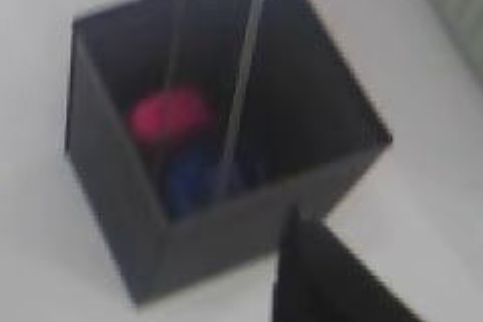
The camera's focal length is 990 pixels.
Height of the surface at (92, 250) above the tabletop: 0 mm
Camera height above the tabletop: 358 mm
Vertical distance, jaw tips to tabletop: 238 mm
